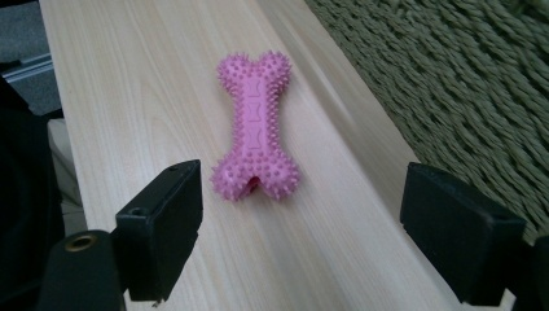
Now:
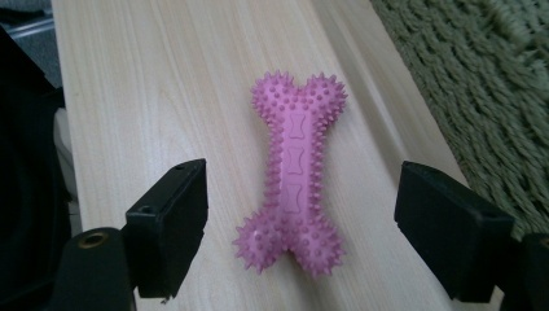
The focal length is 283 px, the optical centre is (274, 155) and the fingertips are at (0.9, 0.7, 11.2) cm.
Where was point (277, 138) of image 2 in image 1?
[239, 98]
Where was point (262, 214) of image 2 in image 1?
[231, 154]
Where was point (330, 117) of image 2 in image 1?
[280, 81]
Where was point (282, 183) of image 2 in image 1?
[245, 128]
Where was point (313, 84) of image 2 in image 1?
[264, 58]
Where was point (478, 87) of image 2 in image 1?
[381, 43]
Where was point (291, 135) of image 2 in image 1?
[250, 94]
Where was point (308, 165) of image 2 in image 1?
[264, 114]
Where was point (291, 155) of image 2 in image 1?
[250, 108]
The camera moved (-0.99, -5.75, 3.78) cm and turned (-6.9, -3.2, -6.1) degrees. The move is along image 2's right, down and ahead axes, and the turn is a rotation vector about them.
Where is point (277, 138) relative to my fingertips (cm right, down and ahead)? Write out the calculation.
Match in image 1: (239, 98)
Lens distortion: small
Without the rotation = (239, 98) rotated by (6.9, 3.2, 6.1) degrees = (262, 59)
Disparity in y = 59 − 138 = -79 px
Pixels from centre = 59 − 155 = -96 px
Depth = (focal length × move down − pixels from centre × move ahead) / disparity = (283 × (-5.75) − (-96) × 3.78) / (-79) = (-1627.25 − (-362.88)) / (-79) = -1264.37 / (-79) = 16.0 cm
Right of the camera = (x − centre x) × depth / focal length = (277 − 274) × 16.0 / 283 = 0.2 cm
Down from the camera = (y − centre y) × depth / focal length = (138 − 155) × 16.0 / 283 = -1.0 cm
Offset = (right, down, depth) − fingertips = (0.2, -1.0, 16.0) − (0.9, 0.7, 11.2) = (-0.7, -1.7, 4.8) cm
Between the fingers? no
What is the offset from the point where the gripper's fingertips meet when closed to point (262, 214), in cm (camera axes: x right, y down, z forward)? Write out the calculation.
Match in image 1: (231, 154)
Lens distortion: small
Without the rotation = (231, 154) rotated by (6.9, 3.2, 6.1) degrees = (249, 116)
Disparity in y = 116 − 214 = -98 px
Pixels from centre = 116 − 155 = -39 px
Depth = (focal length × move down − pixels from centre × move ahead) / disparity = (283 × (-5.75) − (-39) × 3.78) / (-98) = (-1627.25 − (-147.42)) / (-98) = -1479.83 / (-98) = 15.1 cm
Right of the camera = (x − centre x) × depth / focal length = (262 − 274) × 15.1 / 283 = -0.6 cm
Down from the camera = (y − centre y) × depth / focal length = (214 − 155) × 15.1 / 283 = 3.1 cm
Offset = (right, down, depth) − fingertips = (-0.6, 3.1, 15.1) − (0.9, 0.7, 11.2) = (-1.5, 2.4, 3.9) cm
Between the fingers? no
